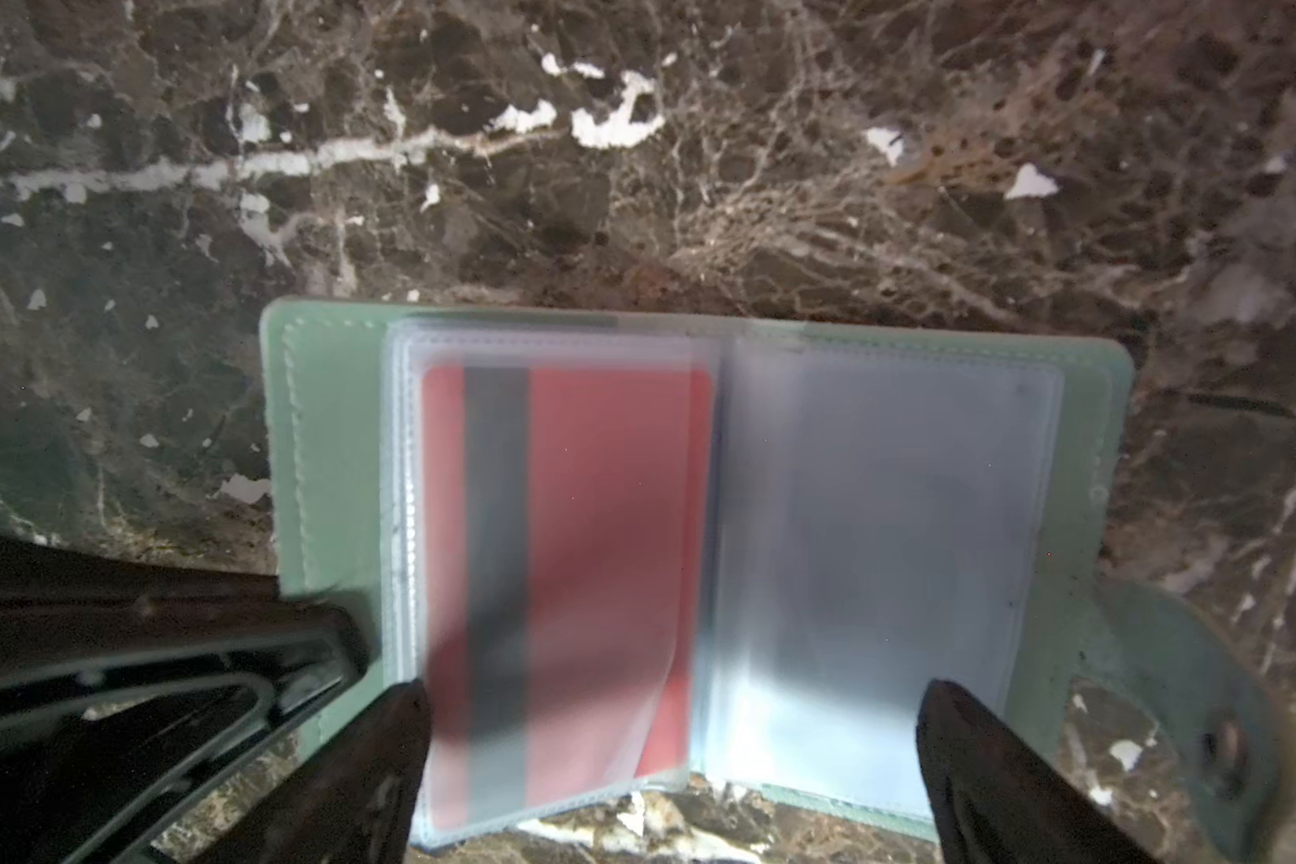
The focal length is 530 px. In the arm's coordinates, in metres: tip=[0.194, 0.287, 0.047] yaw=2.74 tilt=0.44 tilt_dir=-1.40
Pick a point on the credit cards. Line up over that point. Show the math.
Credit cards: pixel (573, 532)
Spot straight below the gripper: (684, 655)
Error right in the picture ≈ -0.018 m
Error up in the picture ≈ 0.028 m
Picture right, in the arm's axes = (cos(yaw), sin(yaw)) = (cos(2.74), sin(2.74)) = (-0.920, 0.391)
Picture up, in the arm's axes = (-sin(yaw), cos(yaw)) = (-0.391, -0.920)
Move = error right × picture right + error up × picture up = -0.018 × (-0.920, 0.391) + 0.028 × (-0.391, -0.920) = (0.006, -0.033) m
New position = tip + move = (0.194, 0.287) + (0.006, -0.033) = (0.200, 0.254) m
Length of the move = √(0.006² + (-0.033)²) = 0.034 m
Lined up already (within 0.02 m)? 0.034 ≥ 0.02, so no
